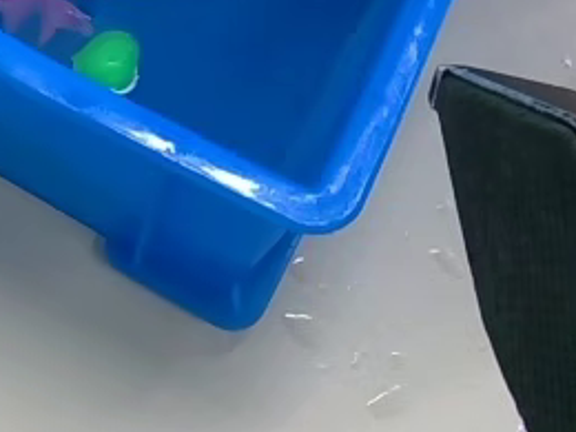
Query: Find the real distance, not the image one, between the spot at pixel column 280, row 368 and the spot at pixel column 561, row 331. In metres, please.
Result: roughly 0.176 m
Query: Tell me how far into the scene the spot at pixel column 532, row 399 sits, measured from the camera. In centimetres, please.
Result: It's 8.7 cm away.
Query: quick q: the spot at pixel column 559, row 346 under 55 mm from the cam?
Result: no
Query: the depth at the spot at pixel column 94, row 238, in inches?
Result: Its depth is about 9.7 in.
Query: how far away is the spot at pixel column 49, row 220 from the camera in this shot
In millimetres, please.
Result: Roughly 246 mm from the viewpoint.
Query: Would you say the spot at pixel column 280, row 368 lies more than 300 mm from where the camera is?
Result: no
